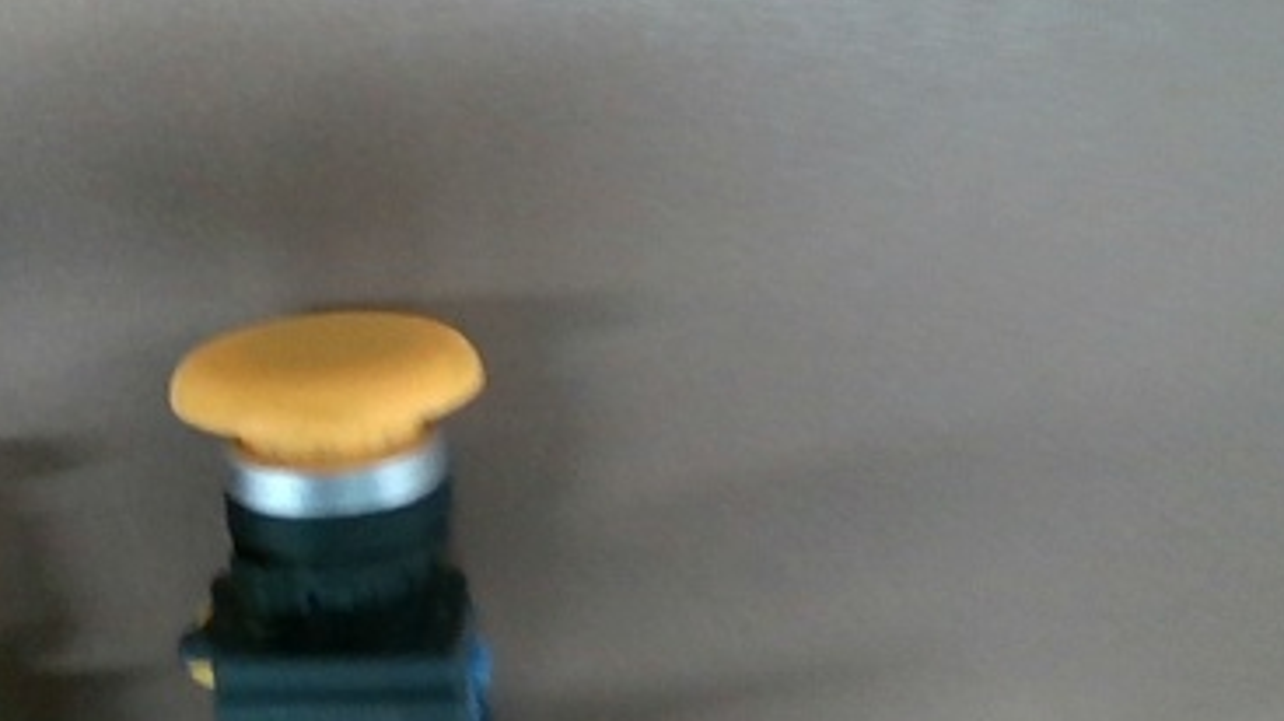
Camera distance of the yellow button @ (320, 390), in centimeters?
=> Approximately 17.1 cm.
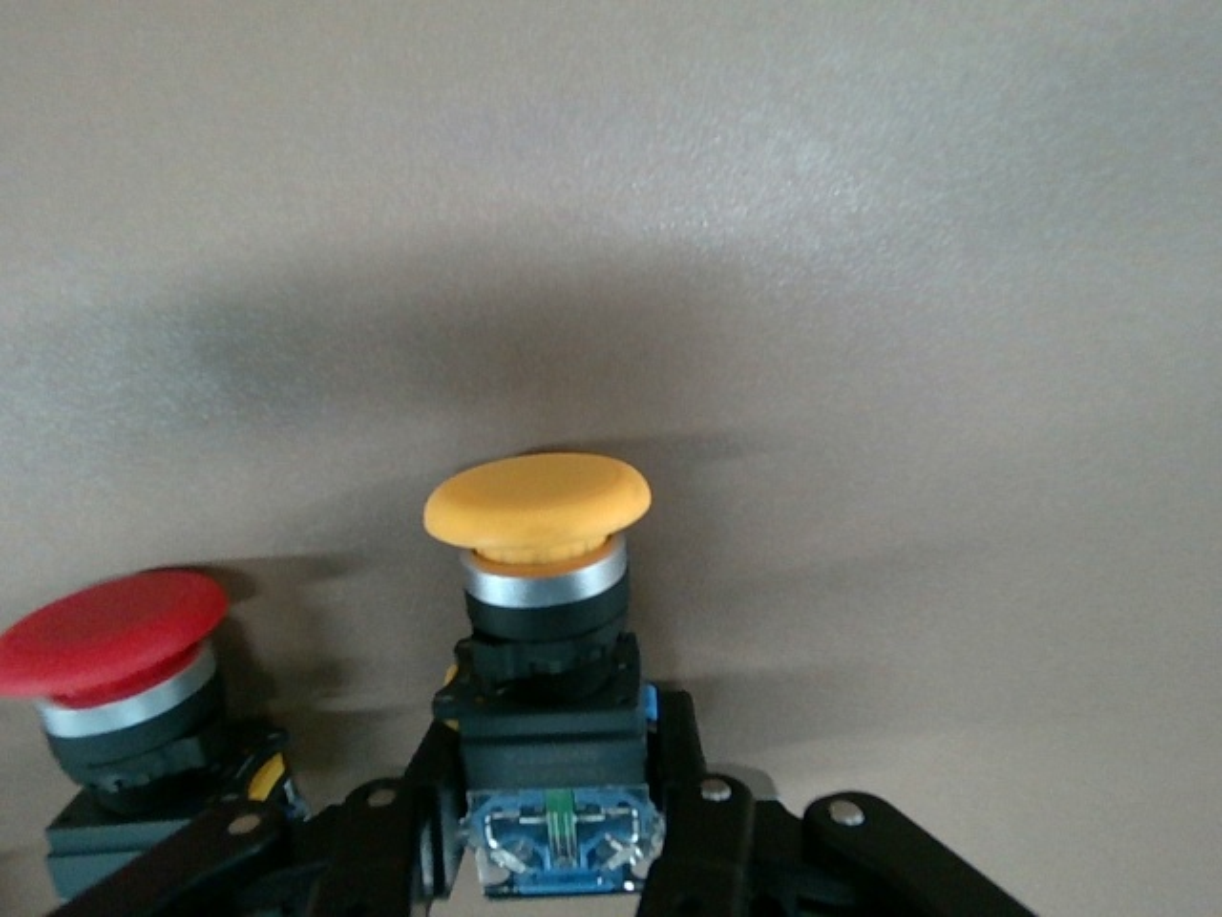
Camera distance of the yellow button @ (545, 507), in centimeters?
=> Approximately 13.2 cm.
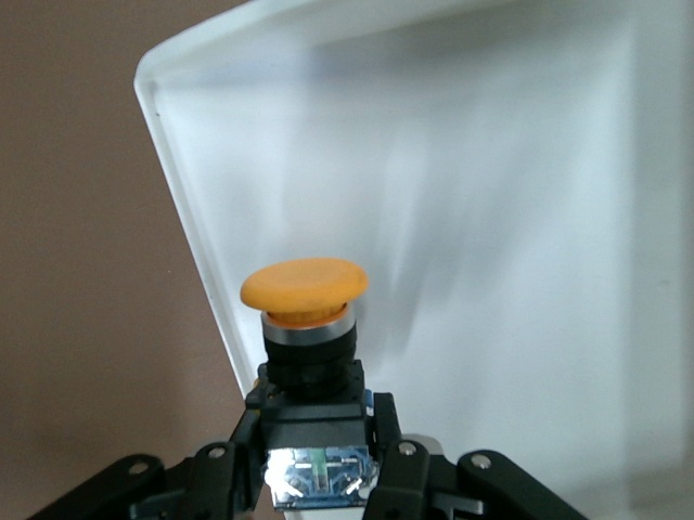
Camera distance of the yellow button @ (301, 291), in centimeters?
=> Approximately 13.5 cm.
